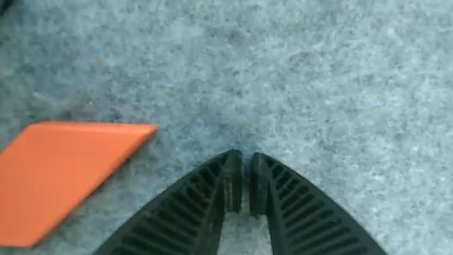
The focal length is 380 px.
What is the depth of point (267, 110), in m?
0.115
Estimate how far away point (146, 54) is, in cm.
11.3
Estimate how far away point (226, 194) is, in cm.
10.4
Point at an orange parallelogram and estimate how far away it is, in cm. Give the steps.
Location: (57, 161)
Edges: (21, 133), (83, 199)
Span in pixels = sqrt((83 - 21)^2 + (199 - 133)^2) = 91 px
Actual span ≈ 2.4 cm
Depth = focal length * actual span / span in pixels = 380 * 2.4 / 91 = 10.0 cm
